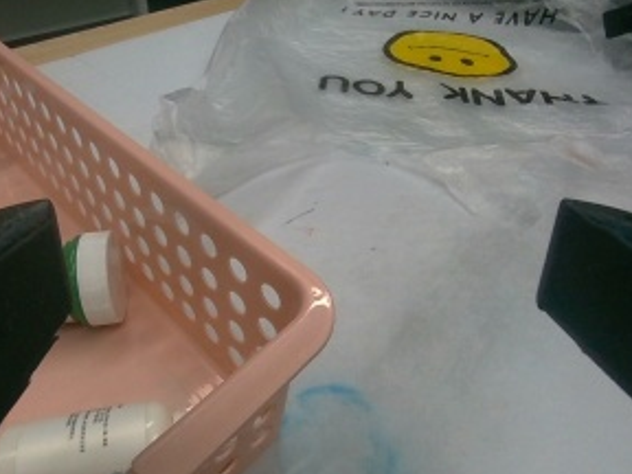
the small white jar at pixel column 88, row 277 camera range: 18.2 cm
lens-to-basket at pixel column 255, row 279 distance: 14.6 cm
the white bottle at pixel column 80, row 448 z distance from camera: 14.0 cm
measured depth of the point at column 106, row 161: 18.6 cm
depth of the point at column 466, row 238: 27.4 cm
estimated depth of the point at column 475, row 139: 35.1 cm
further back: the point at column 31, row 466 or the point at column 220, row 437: the point at column 31, row 466
